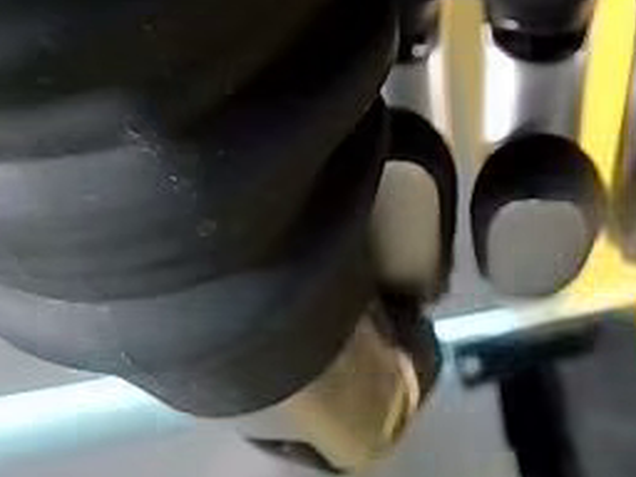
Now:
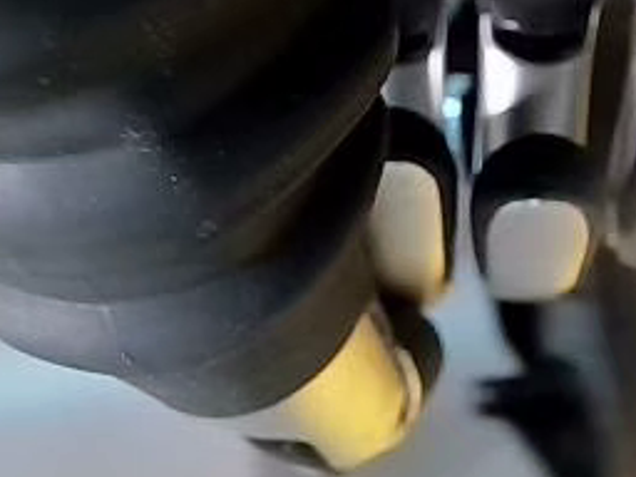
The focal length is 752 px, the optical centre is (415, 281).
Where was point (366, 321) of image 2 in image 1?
on the gripper
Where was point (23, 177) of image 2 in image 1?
on the gripper
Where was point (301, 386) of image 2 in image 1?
on the gripper
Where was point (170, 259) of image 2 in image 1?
on the gripper
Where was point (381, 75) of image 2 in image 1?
on the gripper
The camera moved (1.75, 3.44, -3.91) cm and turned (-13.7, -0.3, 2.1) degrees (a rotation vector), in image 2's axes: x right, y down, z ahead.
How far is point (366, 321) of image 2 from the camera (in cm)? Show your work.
In image 1: it moves with the camera, so can't triangulate
Depth by eye ≈ 9.0 cm
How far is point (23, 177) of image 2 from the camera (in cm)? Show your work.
In image 1: it moves with the camera, so can't triangulate
Depth by eye ≈ 5.0 cm
